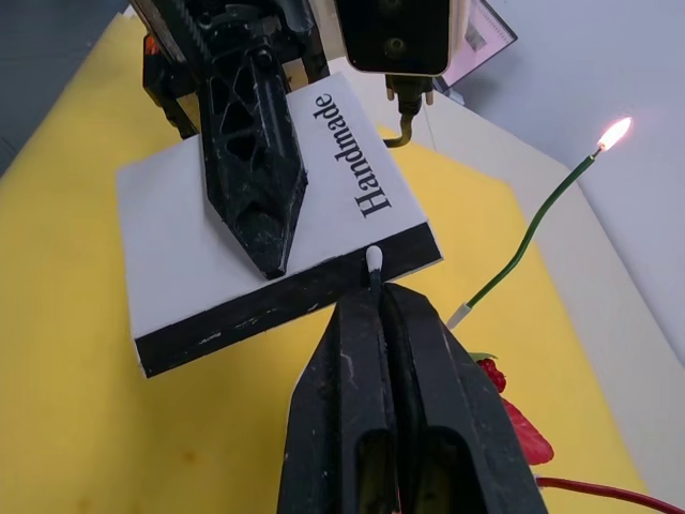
**How far does the camera sit from the thin black match at (374, 269) in cm?**
Around 10.6 centimetres.

**How far does the camera sit from point (324, 62) in cm?**
Around 14.2 centimetres.

**How far does the camera sit from point (409, 442) in cm?**
Around 6.3 centimetres.

**How far does the camera sit from point (383, 405) in cm?**
Around 6.2 centimetres.

**How far does the camera sit from point (160, 470) in cm?**
Around 17.7 centimetres.

**How far does the camera sit from point (166, 49) in cm?**
Around 12.7 centimetres.

**Please give distance of the thin black match at (374, 269) from point (166, 49). Use cm.**
Around 9.4 centimetres.

